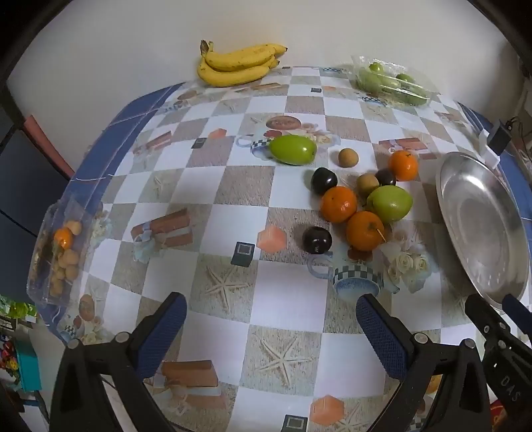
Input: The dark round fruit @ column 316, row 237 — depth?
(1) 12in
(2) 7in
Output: 2
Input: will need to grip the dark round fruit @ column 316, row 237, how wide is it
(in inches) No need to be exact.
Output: 1in
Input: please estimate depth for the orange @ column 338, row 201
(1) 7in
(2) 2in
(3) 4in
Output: 1
